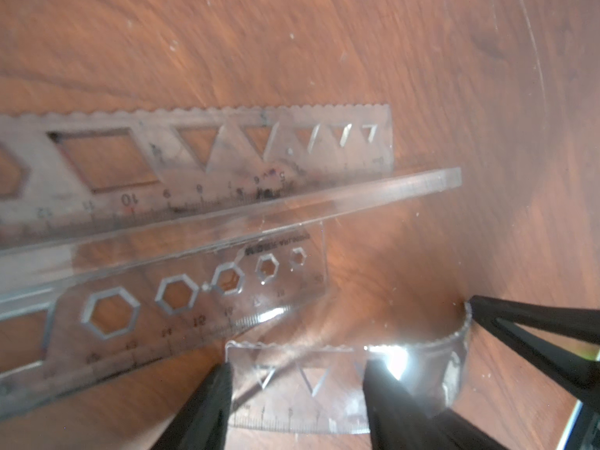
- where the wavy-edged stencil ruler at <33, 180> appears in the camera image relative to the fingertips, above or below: above
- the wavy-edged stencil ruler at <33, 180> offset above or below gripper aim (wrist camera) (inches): 2.6 up
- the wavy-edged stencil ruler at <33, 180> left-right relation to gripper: left
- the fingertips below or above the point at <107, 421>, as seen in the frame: above
